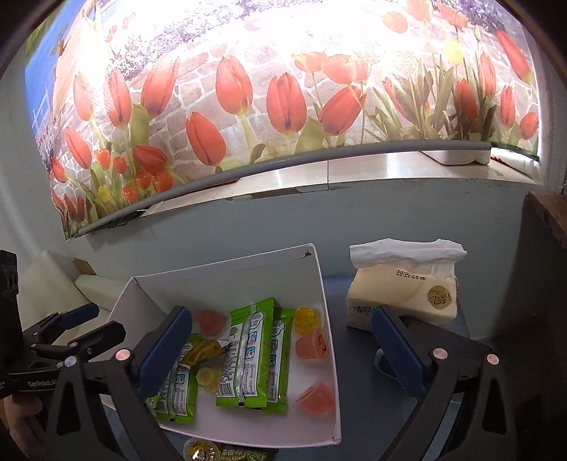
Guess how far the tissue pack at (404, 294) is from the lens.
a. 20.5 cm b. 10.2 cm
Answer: a. 20.5 cm
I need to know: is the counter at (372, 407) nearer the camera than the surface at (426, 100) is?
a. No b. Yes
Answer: b. Yes
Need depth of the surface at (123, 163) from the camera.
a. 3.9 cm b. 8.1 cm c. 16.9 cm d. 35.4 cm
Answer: d. 35.4 cm
